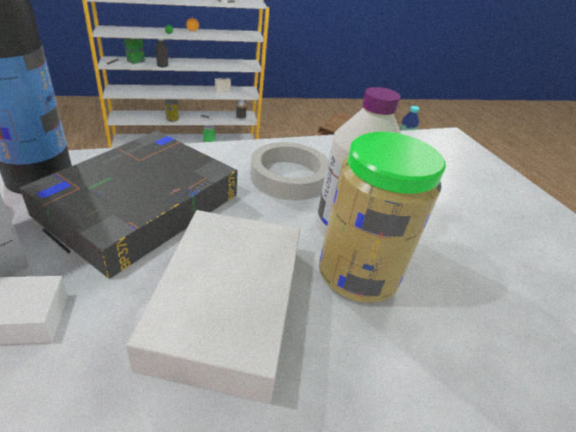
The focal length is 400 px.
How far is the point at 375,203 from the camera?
301mm

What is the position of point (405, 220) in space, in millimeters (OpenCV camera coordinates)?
(87, 4, 307)

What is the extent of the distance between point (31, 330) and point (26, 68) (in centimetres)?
24.6

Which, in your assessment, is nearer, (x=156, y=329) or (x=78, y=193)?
(x=156, y=329)

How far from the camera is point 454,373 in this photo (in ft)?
1.068

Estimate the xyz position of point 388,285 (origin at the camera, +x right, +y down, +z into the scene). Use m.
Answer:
(0.086, 0.059, 0.354)

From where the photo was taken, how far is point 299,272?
390 millimetres

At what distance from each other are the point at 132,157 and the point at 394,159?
295 millimetres

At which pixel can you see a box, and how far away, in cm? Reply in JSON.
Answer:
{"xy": [129, 199], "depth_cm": 38.7}

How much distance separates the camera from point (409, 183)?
0.289 meters

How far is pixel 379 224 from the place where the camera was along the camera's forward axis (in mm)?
310

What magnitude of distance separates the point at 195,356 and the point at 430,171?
0.210 metres

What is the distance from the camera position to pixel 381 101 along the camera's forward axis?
351mm

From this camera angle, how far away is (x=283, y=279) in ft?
1.092

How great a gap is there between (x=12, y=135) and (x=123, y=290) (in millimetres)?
204

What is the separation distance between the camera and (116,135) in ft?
7.977
